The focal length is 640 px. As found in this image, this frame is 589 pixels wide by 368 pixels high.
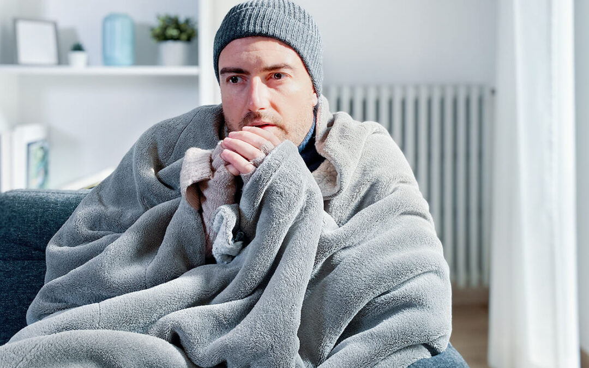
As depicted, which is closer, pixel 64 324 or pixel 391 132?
pixel 64 324

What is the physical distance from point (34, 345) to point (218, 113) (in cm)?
65

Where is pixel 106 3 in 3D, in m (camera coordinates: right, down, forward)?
(-0.83, -0.80, 2.84)

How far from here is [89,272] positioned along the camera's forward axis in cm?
119

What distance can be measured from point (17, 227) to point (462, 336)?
197cm

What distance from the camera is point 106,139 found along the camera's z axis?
2.94 meters

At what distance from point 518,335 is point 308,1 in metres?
1.73

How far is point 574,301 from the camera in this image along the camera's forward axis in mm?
2092

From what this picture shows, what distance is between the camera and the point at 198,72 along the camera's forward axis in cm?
266

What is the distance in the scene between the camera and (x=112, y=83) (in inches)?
114

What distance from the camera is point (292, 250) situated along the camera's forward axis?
3.37 feet

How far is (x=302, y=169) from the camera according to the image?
1.10 meters

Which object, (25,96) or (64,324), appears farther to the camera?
(25,96)

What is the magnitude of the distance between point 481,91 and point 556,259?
3.80 feet

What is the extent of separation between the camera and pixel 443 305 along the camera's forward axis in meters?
1.07

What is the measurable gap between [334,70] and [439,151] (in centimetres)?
63

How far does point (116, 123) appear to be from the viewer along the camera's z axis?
9.58ft

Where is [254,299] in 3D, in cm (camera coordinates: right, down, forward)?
(-7, 19, 105)

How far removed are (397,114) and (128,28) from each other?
126cm

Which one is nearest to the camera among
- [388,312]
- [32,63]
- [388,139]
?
[388,312]

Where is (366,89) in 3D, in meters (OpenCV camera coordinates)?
(0.34, -0.45, 3.04)

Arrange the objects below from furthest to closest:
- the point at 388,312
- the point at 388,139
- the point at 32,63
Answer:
the point at 32,63, the point at 388,139, the point at 388,312

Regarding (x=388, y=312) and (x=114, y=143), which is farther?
(x=114, y=143)
